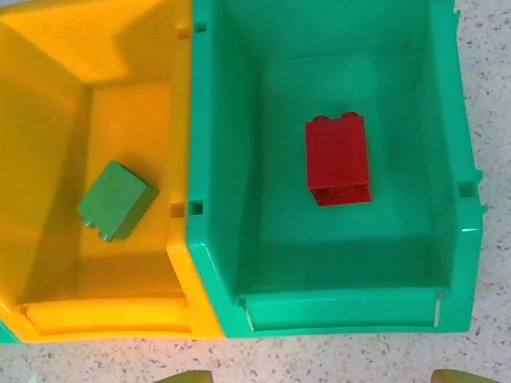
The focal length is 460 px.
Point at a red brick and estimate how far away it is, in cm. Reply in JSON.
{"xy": [337, 159], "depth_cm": 23.7}
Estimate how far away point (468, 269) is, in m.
0.189
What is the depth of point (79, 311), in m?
0.238
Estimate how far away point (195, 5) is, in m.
0.220
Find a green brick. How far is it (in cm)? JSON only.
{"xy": [117, 200], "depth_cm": 27.5}
